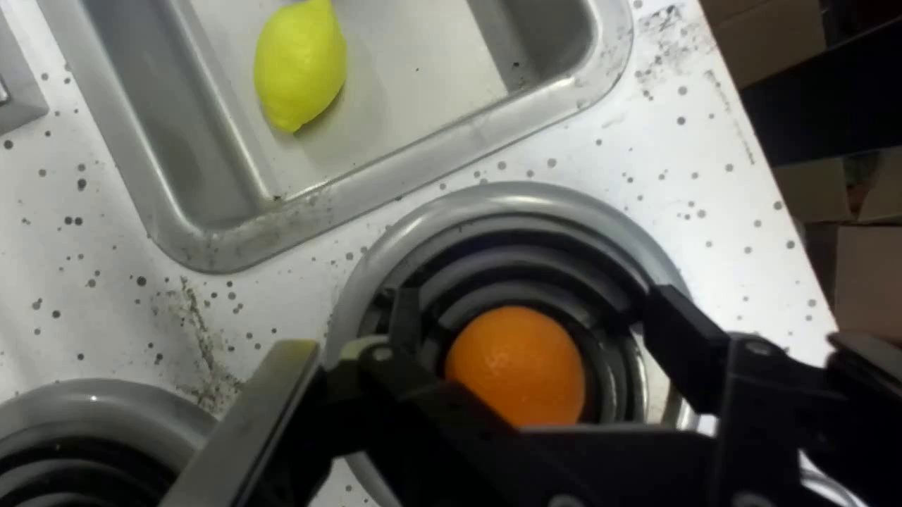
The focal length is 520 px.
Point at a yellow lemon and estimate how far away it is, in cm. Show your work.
Position in the image: (301, 48)
Opposite edges: (254, 81), (346, 48)
Size in pixels = √((346 - 254)² + (81 - 48)²) = 98 px
True size ≈ 4.3 cm
Distance = focal length · true size / size in pixels = 520 · 4.3 / 98 = 22.8 cm
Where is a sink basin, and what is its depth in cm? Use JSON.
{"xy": [477, 69], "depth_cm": 24.4}
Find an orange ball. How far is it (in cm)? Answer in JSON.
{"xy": [515, 361], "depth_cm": 15.2}
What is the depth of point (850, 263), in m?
0.666
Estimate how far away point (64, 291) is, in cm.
19.8
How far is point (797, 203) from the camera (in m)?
0.715
